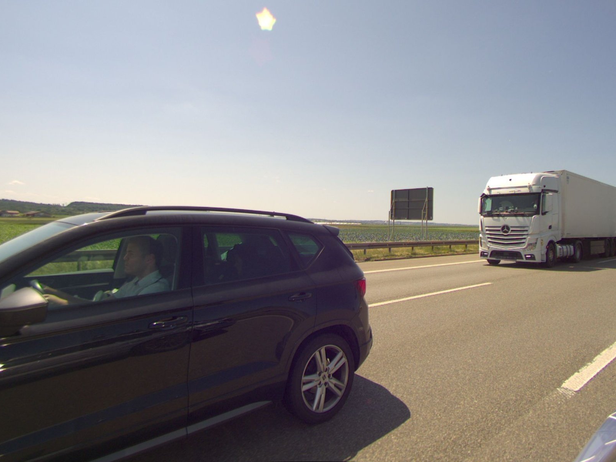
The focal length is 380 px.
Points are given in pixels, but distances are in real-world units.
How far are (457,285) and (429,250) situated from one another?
12.7 metres

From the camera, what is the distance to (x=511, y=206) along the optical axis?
16.9 meters

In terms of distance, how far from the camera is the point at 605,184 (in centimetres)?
2009

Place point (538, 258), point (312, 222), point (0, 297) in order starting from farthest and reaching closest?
point (538, 258)
point (312, 222)
point (0, 297)

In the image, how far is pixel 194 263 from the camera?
2.39 meters

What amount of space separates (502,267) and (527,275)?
2750 millimetres

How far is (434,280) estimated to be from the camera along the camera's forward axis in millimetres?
10687

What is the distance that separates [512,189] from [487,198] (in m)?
1.14

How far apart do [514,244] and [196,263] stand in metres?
15.8

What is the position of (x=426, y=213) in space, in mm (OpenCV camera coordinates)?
(7596, -1060, 24253)

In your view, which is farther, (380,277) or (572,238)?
(572,238)

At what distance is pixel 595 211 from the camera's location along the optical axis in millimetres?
18963

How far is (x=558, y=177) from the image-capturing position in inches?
618

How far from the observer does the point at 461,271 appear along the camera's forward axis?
13178 millimetres

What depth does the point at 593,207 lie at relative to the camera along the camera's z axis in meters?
18.6

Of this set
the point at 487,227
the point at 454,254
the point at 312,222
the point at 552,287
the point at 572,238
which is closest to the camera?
the point at 312,222

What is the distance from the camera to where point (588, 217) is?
18.1m

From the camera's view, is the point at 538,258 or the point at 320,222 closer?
the point at 320,222

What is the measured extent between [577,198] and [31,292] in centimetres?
2010

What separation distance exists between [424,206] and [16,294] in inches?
942

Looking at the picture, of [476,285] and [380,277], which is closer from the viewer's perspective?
[476,285]

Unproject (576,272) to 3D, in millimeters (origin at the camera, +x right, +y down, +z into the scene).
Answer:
(9116, 1369, 12831)

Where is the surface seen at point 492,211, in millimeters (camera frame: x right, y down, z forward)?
(7896, -777, 16149)
